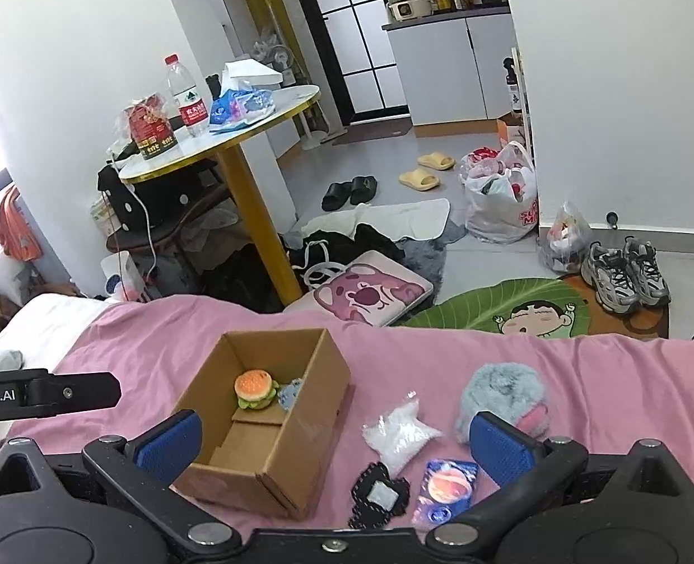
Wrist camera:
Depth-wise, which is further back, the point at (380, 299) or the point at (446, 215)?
The point at (446, 215)
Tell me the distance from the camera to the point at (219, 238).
Approx. 5.6 ft
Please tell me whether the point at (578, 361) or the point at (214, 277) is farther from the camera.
The point at (214, 277)
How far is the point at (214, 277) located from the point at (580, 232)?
Approx. 4.2 ft
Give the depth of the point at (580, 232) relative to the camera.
Approx. 3.7 ft
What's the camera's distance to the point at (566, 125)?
Approx. 3.6 ft
